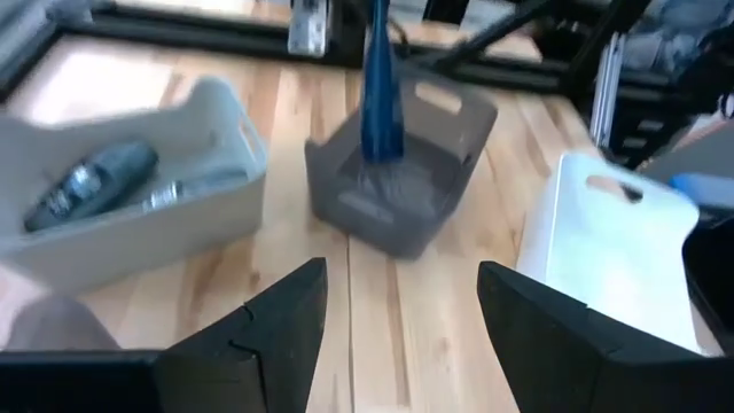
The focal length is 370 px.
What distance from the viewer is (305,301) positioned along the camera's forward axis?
0.08 m

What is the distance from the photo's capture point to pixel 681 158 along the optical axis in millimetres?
2062

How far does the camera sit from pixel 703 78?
60.3 cm

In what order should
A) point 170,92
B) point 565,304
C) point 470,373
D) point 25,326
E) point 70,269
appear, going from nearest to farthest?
point 565,304 < point 25,326 < point 70,269 < point 470,373 < point 170,92

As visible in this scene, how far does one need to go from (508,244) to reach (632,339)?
13.50 inches

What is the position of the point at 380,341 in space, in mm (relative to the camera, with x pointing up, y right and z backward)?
(-108, 8, -304)

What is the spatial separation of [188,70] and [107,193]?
23.1cm

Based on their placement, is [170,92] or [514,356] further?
[170,92]

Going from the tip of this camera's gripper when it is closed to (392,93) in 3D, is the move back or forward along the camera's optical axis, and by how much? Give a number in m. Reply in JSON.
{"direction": "forward", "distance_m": 0.112}

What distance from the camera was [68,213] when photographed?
0.963 feet

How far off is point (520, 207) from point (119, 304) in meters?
0.40

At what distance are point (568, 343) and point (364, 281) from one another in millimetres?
275

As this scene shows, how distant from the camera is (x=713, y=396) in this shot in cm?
4.1

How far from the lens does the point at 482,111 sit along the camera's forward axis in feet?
1.33

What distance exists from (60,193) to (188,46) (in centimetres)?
28.4

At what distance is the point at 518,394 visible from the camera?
0.08m

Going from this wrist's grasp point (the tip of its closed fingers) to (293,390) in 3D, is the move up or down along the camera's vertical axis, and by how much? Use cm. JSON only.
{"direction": "down", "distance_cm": 1.8}

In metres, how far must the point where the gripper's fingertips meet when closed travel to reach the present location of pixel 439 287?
0.25

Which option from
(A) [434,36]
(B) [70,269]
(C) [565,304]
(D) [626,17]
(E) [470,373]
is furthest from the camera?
(A) [434,36]

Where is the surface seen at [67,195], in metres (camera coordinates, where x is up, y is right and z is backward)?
(0.012, -0.244, -0.295)

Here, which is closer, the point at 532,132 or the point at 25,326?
the point at 25,326

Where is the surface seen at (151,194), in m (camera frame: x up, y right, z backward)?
(0.014, -0.203, -0.343)

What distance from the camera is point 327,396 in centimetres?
27.2

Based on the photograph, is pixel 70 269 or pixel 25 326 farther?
pixel 70 269

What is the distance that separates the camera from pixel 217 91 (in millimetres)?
347

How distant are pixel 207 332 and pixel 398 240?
0.898ft

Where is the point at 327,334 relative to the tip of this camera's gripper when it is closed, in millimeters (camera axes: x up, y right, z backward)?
(-82, -45, -191)
